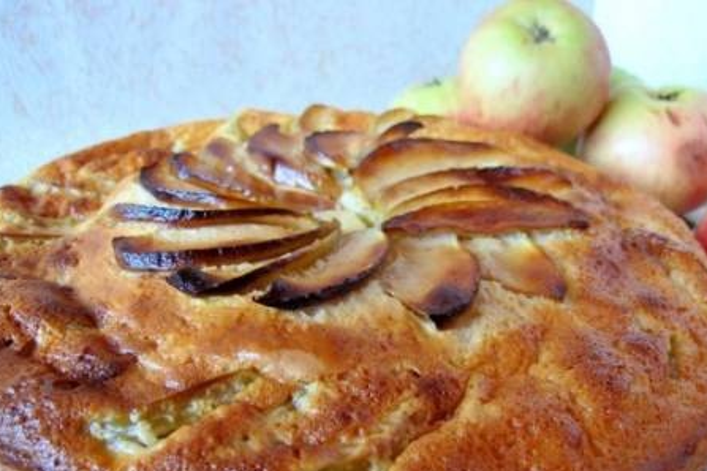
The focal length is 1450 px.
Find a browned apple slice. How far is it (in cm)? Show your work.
Pixel: (207, 248)
Edges: (116, 256), (337, 225)
Size in pixels = sqrt((337 - 116)^2 + (256 - 225)^2) = 223 px
True size ≈ 6.4 cm
Distance = focal length * true size / size in pixels = 1450 * 6.4 / 223 = 41.6 cm
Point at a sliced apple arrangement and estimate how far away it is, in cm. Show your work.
Pixel: (306, 236)
Edges: (111, 212), (590, 217)
Size in pixels = sqrt((590 - 111)^2 + (217 - 212)^2) = 479 px
True size ≈ 14.7 cm
Distance = focal length * true size / size in pixels = 1450 * 14.7 / 479 = 44.5 cm
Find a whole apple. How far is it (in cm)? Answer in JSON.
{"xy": [665, 144], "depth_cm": 54.6}
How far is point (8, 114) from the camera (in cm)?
66.0
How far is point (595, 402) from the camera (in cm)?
40.2
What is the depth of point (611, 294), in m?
0.438
